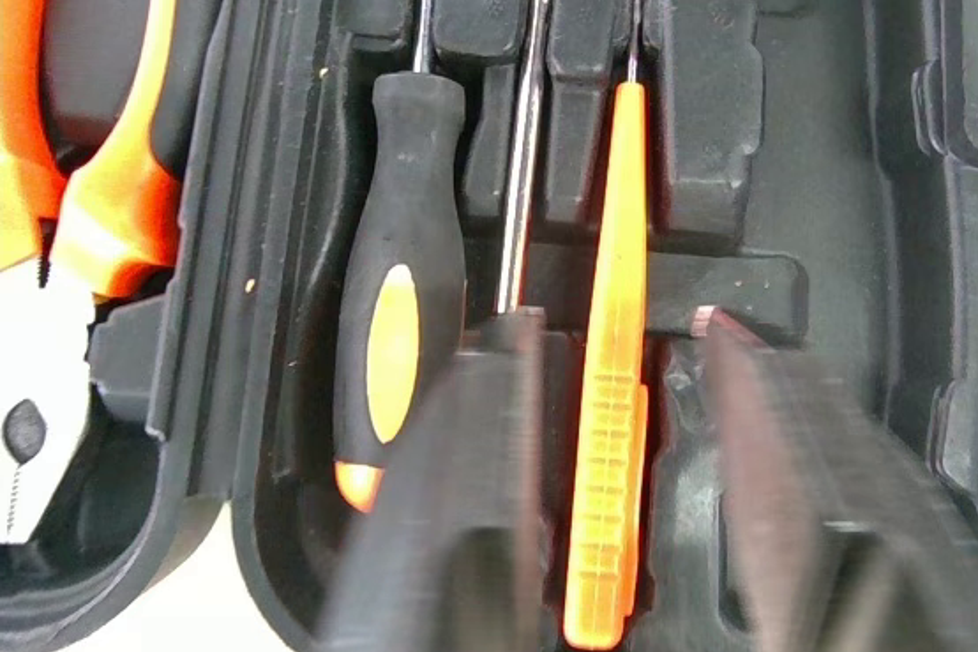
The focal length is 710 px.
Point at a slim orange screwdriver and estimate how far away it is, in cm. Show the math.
Pixel: (613, 400)
Endpoints: (595, 648), (642, 85)
Size in the image = sqrt((642 - 595)^2 + (648 - 85)^2) = 565 px
True size ≈ 10.4 cm
Depth = focal length * true size / size in the image = 710 * 10.4 / 565 = 13.1 cm
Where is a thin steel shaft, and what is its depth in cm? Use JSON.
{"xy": [532, 90], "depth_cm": 13.9}
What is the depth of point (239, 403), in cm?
12.4
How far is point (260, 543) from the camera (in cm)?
12.0
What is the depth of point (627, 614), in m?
0.119
